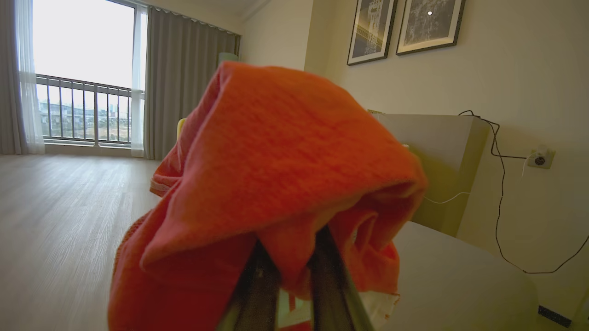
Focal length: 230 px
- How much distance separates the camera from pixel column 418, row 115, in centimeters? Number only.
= 127.5
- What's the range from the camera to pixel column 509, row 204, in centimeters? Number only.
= 113.3
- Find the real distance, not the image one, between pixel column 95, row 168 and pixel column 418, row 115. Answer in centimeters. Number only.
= 305.0
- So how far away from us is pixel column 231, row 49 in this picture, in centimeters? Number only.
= 359.6
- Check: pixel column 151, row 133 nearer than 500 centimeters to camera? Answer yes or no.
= yes
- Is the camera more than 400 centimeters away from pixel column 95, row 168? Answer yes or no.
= no
